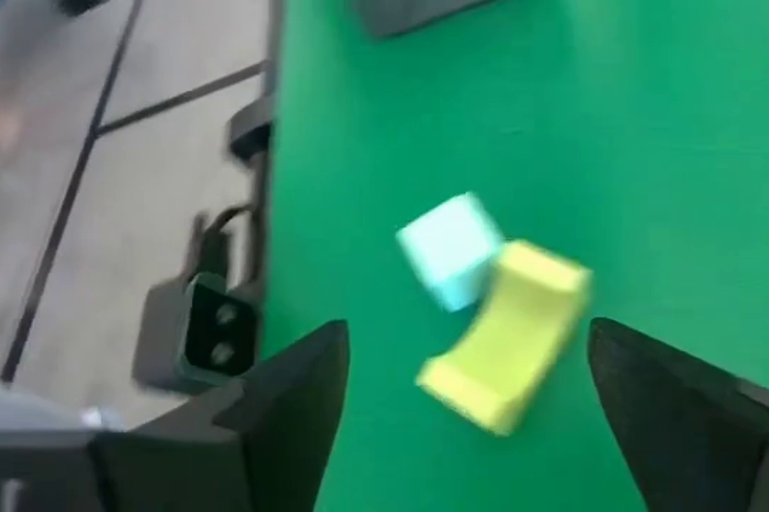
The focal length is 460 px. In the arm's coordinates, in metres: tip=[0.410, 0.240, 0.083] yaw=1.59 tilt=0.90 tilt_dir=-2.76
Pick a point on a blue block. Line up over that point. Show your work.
Blue block: pixel (450, 241)
Going straight down, the gripper lands at: (525, 385)
Error right in the image ≈ -0.019 m
Error up in the image ≈ 0.051 m
Image right, in the arm's axes = (cos(yaw), sin(yaw)) = (cos(1.59), sin(1.59)) = (-0.019, 1.000)
Image up, in the arm's axes = (-sin(yaw), cos(yaw)) = (-1.000, -0.019)
Move = error right × image right + error up × image up = -0.019 × (-0.019, 1.000) + 0.051 × (-1.000, -0.019) = (-0.051, -0.020) m
Goal = tip + move = (0.410, 0.240) + (-0.051, -0.020) = (0.359, 0.220) m
Distance to move = √((-0.051)² + (-0.020)²) = 0.055 m
Lined up already (within 0.02 m)? 0.055 ≥ 0.02, so no
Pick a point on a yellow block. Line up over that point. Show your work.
Yellow block: pixel (484, 377)
Going straight down, the gripper lands at: (525, 385)
Error right in the image ≈ -0.011 m
Error up in the image ≈ 0.002 m
Image right, in the arm's axes = (cos(yaw), sin(yaw)) = (cos(1.59), sin(1.59)) = (-0.019, 1.000)
Image up, in the arm's axes = (-sin(yaw), cos(yaw)) = (-1.000, -0.019)
Move = error right × image right + error up × image up = -0.011 × (-0.019, 1.000) + 0.002 × (-1.000, -0.019) = (-0.002, -0.011) m
Goal = tip + move = (0.410, 0.240) + (-0.002, -0.011) = (0.408, 0.229) m
Distance to move = √((-0.002)² + (-0.011)²) = 0.011 m
Lined up already (within 0.02 m)? 0.011 < 0.02, so yes
